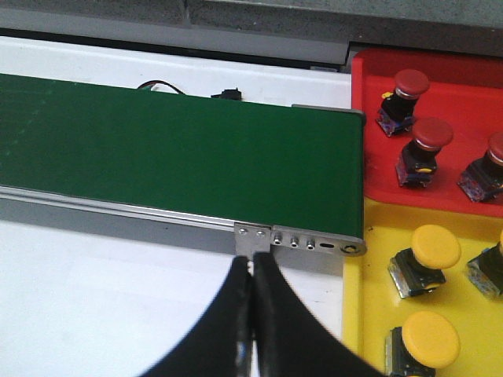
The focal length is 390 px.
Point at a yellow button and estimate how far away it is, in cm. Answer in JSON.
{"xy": [430, 338], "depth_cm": 26.6}
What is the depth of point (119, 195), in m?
0.348
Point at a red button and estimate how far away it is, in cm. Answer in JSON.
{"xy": [411, 82], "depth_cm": 42.1}
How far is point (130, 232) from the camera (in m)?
0.408
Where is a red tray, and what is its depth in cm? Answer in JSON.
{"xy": [464, 96], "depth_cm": 52.0}
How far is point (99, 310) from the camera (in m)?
0.359
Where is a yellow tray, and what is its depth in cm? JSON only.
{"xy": [374, 309], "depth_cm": 35.2}
